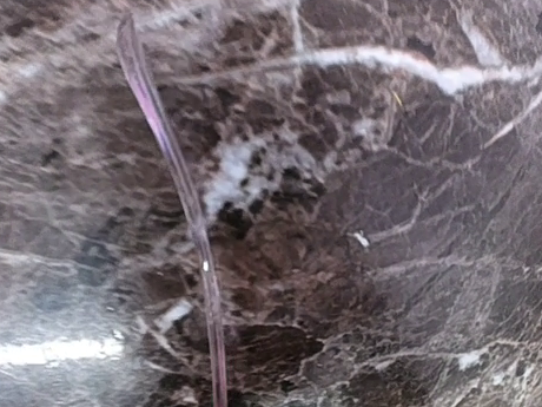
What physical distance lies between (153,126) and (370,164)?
0.054m

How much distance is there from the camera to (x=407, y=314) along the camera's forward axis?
10.8 cm

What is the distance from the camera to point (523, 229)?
110 mm

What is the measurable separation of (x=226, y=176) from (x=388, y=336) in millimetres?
64

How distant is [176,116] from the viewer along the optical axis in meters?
0.093

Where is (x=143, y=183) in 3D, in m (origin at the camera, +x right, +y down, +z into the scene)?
(-0.031, -0.005, 0.094)

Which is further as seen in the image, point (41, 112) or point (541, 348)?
point (541, 348)

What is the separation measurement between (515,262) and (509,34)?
0.226ft

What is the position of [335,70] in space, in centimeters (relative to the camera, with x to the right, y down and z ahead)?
(1.6, -3.3, 9.6)

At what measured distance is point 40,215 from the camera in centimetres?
9.1

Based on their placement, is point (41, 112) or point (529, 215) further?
point (529, 215)

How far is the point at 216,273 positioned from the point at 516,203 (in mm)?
91

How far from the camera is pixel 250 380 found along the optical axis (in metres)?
0.104

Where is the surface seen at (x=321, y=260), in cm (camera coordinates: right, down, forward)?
(1.3, 1.4, 10.2)

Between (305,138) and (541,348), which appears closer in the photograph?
(305,138)

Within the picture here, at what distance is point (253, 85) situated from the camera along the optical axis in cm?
9.4

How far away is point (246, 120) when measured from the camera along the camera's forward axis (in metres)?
0.095

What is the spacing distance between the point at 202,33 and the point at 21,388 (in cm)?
11.3

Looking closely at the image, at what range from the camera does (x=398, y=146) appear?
10.1 cm

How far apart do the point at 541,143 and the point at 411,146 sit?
0.160 feet

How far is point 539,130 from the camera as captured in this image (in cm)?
10.7
